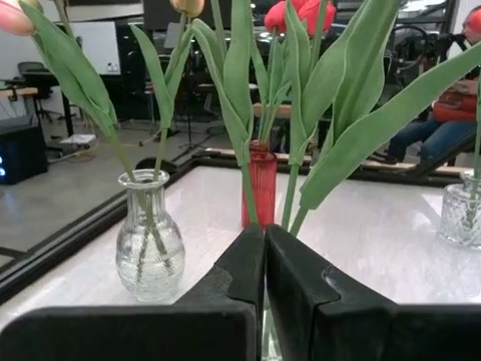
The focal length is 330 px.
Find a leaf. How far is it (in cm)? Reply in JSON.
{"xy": [152, 61], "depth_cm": 31.2}
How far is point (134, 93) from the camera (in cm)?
537.5
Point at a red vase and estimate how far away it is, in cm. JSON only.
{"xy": [264, 158], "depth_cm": 47.8}
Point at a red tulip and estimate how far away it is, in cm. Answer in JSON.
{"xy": [14, 16], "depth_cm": 25.0}
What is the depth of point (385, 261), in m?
0.427
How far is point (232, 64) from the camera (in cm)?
18.2
